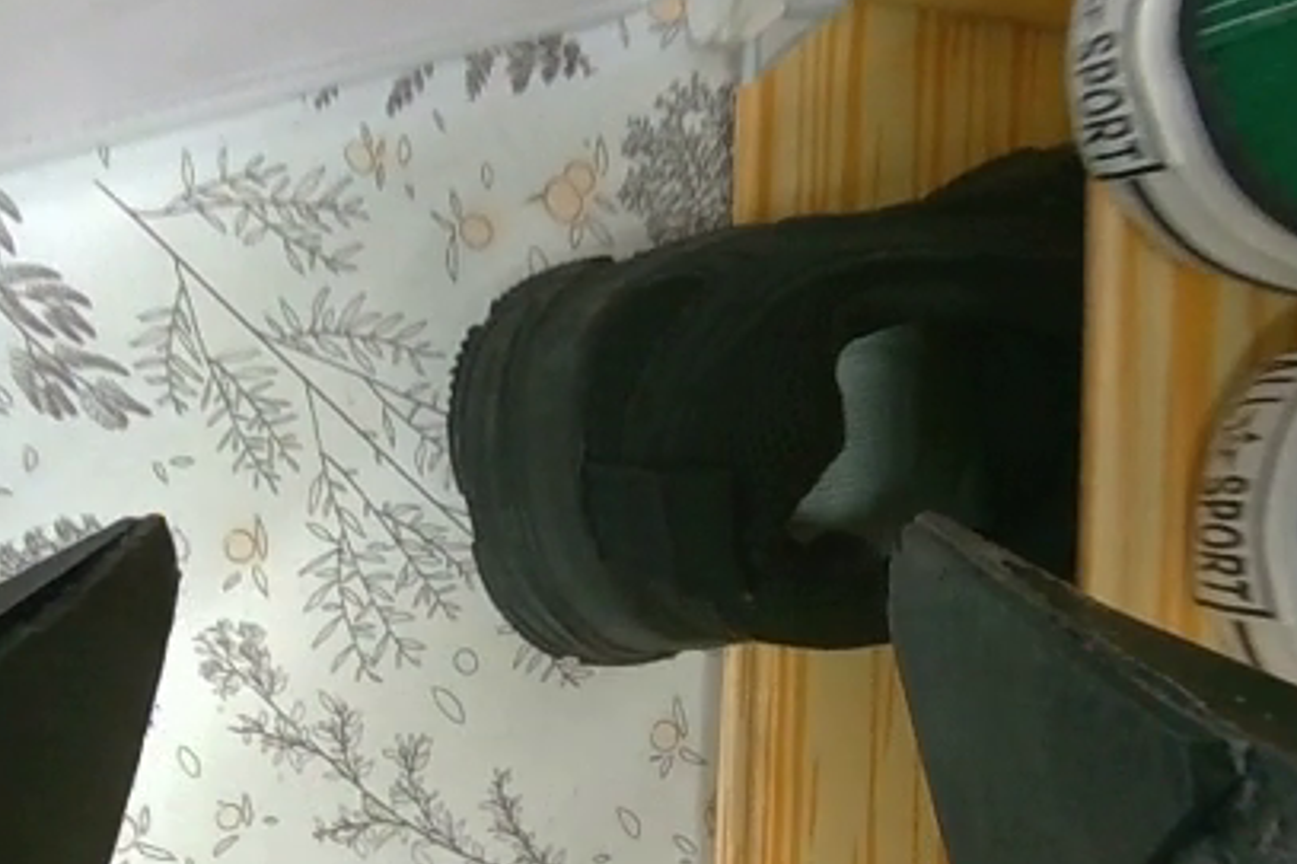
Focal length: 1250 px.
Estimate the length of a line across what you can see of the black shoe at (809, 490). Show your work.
True size ≈ 8.1 cm
Edge pixels: (743, 226), (849, 650)
Apparent size = √((849 − 743)² + (650 − 226)²) = 437 px
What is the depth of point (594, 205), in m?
0.322
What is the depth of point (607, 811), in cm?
31.5
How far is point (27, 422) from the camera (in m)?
0.291
